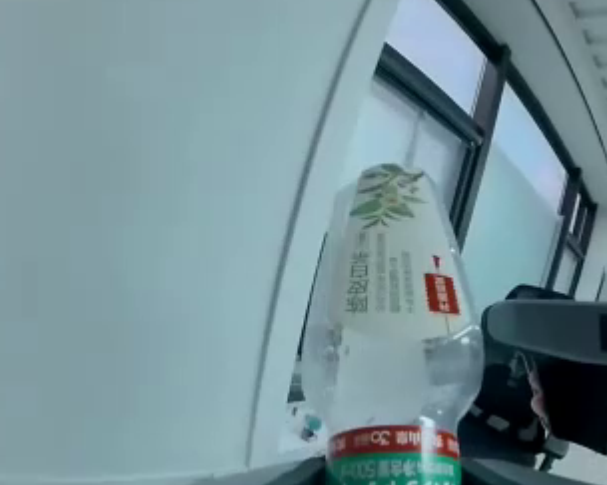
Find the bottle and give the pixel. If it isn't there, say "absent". (x=392, y=408)
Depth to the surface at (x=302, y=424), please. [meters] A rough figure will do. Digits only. 1.00
